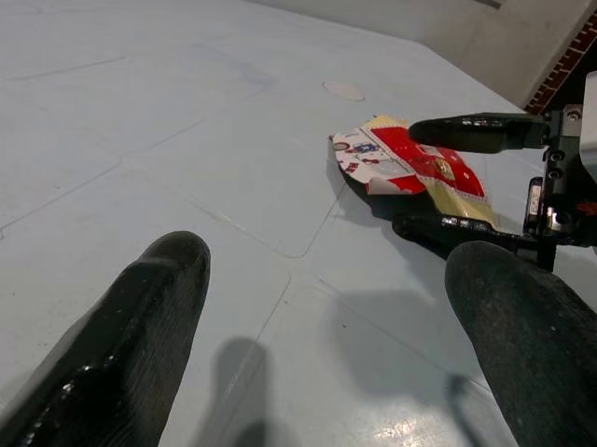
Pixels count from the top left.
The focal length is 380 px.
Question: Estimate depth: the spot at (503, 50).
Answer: 94.9 centimeters.

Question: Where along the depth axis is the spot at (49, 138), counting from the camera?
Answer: 20.2 centimeters.

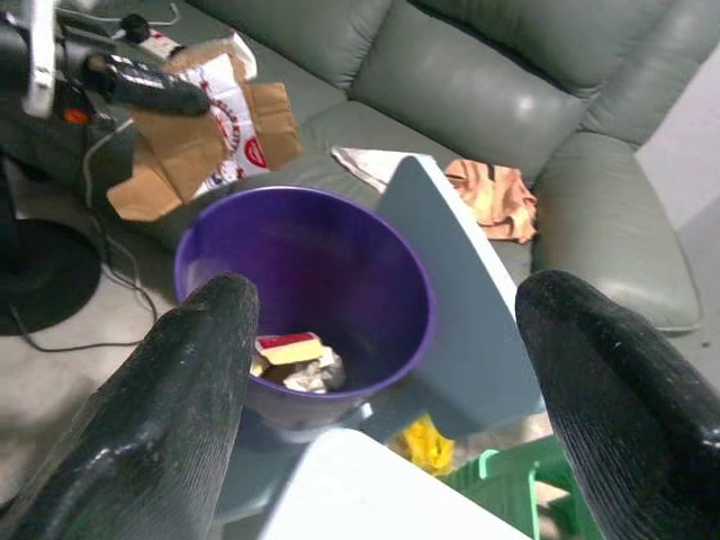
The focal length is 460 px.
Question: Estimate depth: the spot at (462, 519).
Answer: 21.7 centimeters.

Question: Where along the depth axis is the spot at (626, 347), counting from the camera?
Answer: 6.6 centimeters.

